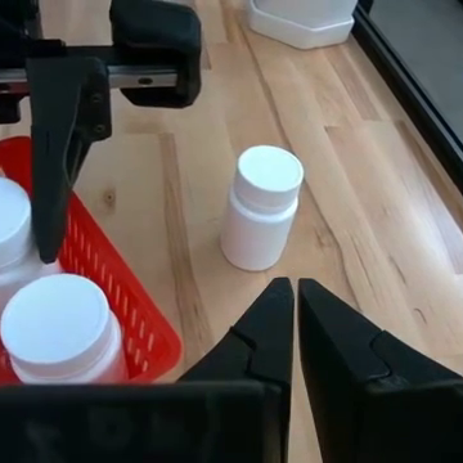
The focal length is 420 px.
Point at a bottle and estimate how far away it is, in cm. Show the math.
Position in the image: (264, 190)
Endpoints: (227, 199), (293, 217)
Span in pixels = sqrt((293 - 227)**2 + (217 - 199)**2) = 68 px
Physical span ~ 3.7 cm
Depth = focal length * physical span / span in pixels = 420 * 3.7 / 68 = 22.9 cm
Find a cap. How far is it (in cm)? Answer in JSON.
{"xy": [55, 333], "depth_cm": 14.3}
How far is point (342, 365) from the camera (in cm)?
6.8
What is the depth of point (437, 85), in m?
2.306
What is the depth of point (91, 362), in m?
0.147
